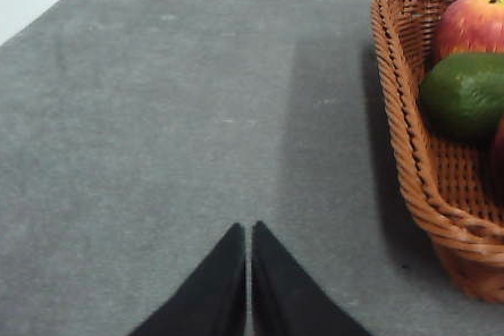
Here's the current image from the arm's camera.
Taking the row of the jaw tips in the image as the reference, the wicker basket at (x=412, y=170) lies above it.
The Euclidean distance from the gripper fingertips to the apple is 29.7 cm.
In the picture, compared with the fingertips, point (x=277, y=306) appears lower.
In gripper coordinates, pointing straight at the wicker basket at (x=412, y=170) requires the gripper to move down.
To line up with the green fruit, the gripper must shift right.
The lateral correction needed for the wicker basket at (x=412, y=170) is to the right.
